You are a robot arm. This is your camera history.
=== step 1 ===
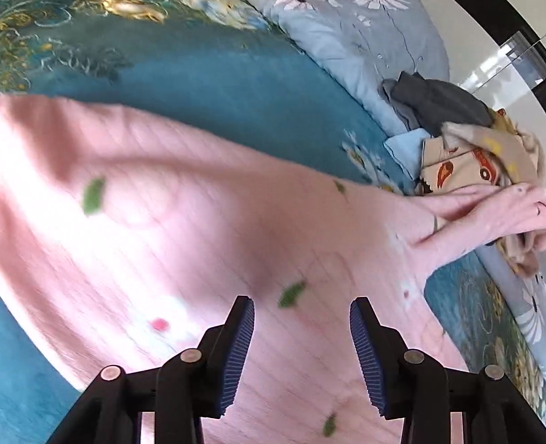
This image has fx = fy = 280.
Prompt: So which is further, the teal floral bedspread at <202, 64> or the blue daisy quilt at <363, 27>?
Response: The blue daisy quilt.

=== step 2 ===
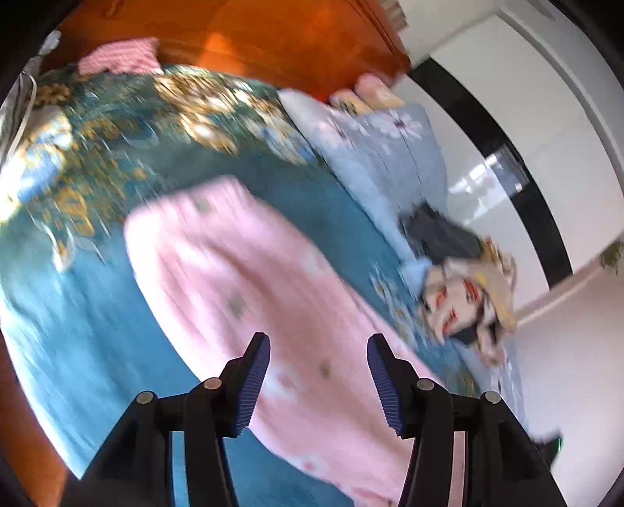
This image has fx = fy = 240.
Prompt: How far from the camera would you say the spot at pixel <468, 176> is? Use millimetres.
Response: 1329 millimetres.

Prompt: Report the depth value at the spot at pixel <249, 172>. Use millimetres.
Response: 356 millimetres.

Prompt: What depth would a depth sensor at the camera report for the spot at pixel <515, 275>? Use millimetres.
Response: 569 millimetres.

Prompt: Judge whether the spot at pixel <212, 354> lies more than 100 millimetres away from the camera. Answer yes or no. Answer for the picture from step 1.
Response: No.

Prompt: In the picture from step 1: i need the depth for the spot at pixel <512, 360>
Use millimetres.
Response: 368 millimetres.

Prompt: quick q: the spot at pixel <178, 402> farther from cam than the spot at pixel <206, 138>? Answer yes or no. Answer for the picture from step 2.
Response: No.

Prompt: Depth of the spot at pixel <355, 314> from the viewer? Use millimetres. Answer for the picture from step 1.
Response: 102 millimetres.

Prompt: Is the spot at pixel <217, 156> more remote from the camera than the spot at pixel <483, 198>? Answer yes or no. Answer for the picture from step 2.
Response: No.

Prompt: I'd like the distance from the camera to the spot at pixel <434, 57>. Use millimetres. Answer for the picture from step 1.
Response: 807 millimetres.

